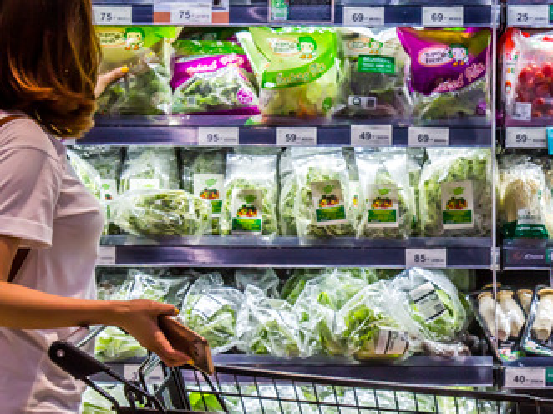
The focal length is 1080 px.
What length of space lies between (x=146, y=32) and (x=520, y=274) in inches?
58.0

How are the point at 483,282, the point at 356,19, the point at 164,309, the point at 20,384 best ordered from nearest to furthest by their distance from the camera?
the point at 164,309 < the point at 20,384 < the point at 356,19 < the point at 483,282

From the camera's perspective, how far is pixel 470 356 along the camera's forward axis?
3.03 metres

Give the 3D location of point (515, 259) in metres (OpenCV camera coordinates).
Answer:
(0.69, 0.15, 3.10)

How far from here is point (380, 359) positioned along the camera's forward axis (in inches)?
118

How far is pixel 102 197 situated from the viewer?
10.7ft

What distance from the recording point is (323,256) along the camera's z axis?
3.02m

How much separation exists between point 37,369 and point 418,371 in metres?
1.55

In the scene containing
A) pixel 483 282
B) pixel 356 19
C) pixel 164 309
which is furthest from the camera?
pixel 483 282

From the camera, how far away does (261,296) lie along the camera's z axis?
10.8ft

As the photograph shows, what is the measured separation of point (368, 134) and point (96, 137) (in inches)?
30.2

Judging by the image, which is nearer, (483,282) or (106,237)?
(106,237)

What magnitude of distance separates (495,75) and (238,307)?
105cm

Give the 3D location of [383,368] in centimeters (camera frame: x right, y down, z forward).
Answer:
(30, 45, 298)

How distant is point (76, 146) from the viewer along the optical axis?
3.34 m

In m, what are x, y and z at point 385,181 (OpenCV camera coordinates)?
(0.31, -0.07, 3.13)

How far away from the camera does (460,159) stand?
317cm

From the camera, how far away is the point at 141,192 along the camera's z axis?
10.0 feet

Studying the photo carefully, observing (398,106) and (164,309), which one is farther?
(398,106)

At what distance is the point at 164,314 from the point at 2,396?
388 millimetres

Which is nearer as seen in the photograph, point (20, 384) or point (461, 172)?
point (20, 384)

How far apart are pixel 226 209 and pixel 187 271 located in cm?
41

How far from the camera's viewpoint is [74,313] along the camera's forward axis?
1455 millimetres
